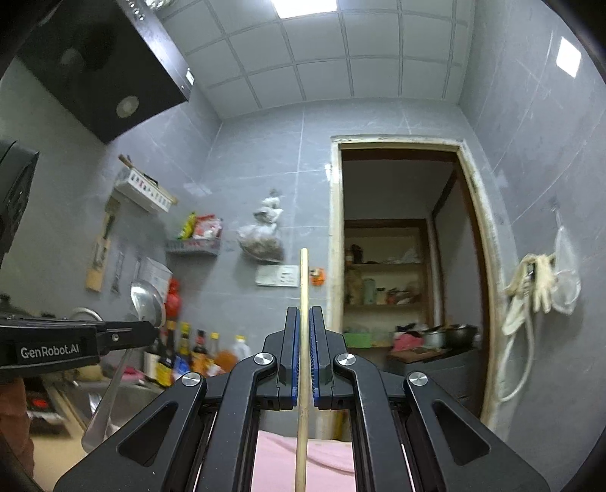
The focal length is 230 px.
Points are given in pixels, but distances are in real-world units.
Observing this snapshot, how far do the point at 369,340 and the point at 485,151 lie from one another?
1652 millimetres

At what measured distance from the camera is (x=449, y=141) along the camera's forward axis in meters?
0.952

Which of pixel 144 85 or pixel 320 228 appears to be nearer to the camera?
pixel 144 85

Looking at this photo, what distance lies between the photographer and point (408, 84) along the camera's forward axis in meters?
0.993

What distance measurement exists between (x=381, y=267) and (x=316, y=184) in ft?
4.493

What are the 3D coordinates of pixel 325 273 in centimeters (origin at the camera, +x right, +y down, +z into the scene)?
(9.5, 7.9, 89.2)

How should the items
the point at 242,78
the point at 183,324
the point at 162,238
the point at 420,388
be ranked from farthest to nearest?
the point at 242,78 → the point at 162,238 → the point at 183,324 → the point at 420,388

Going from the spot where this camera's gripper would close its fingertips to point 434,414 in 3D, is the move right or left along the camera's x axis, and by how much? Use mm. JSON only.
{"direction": "right", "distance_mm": 38}

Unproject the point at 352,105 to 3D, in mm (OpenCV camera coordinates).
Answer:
(307, -880, 1166)

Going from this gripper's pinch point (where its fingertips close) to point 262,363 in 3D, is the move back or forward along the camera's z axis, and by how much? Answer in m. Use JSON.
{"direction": "back", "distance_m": 0.054}

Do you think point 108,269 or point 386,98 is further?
point 386,98

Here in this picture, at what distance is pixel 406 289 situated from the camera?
6.656ft

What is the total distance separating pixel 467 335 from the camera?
100.8 cm

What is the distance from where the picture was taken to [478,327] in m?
1.019

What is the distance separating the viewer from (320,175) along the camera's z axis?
104.3 centimetres

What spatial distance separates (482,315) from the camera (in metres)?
0.782

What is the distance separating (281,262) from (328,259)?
0.187 m

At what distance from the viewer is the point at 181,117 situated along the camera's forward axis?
0.992 m

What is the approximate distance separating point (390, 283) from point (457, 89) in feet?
5.779

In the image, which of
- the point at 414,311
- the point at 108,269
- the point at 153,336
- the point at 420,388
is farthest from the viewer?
the point at 414,311

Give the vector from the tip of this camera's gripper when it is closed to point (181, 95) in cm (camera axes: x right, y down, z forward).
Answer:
(-31.6, -45.2, 32.1)

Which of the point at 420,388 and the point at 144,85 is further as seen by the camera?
the point at 144,85

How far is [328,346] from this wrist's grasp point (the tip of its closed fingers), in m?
0.041

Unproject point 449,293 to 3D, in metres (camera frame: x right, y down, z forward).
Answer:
(1.192, 0.327, 1.578)

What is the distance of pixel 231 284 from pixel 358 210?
164.7 centimetres

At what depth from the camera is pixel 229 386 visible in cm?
6.3

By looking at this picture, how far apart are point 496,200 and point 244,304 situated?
1.254 m
